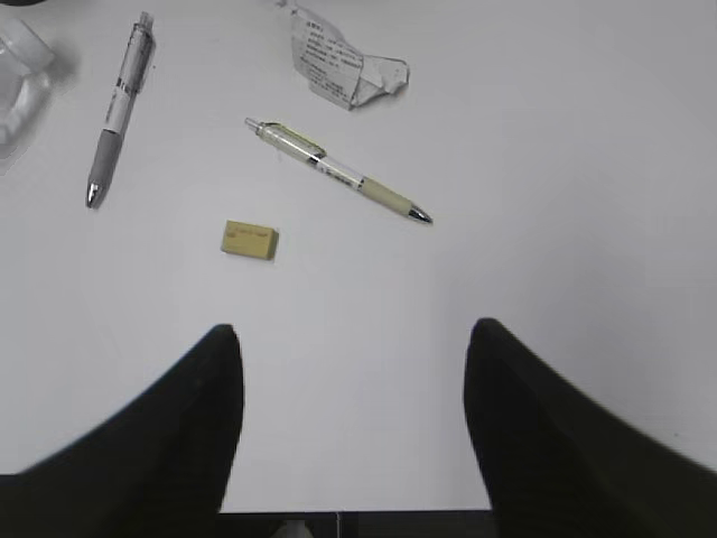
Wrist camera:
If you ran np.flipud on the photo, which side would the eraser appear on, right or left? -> left
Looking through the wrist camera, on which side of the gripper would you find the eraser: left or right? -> left
